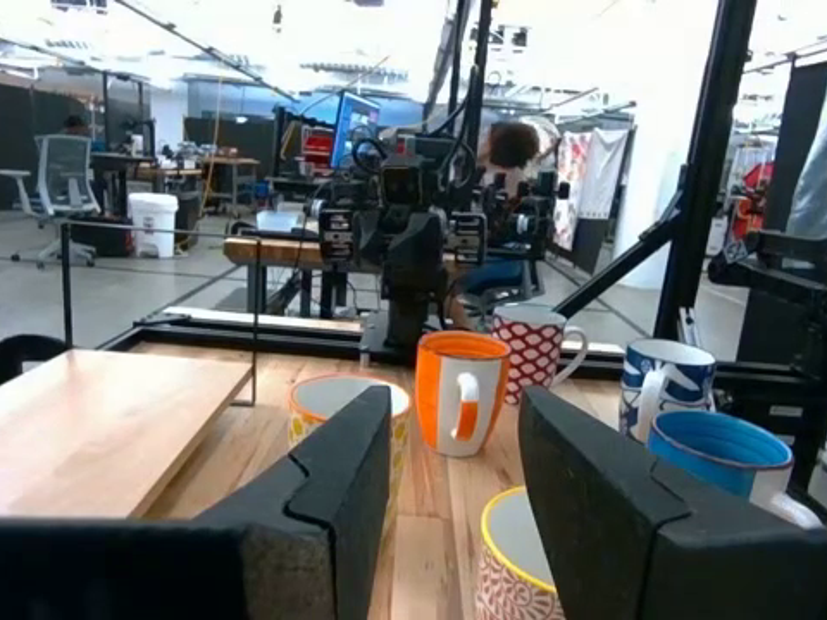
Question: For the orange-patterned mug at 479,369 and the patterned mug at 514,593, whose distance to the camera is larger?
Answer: The orange-patterned mug.

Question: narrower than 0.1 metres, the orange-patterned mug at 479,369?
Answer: Yes.

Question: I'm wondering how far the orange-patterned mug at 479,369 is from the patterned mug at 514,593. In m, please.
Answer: 0.269 metres.

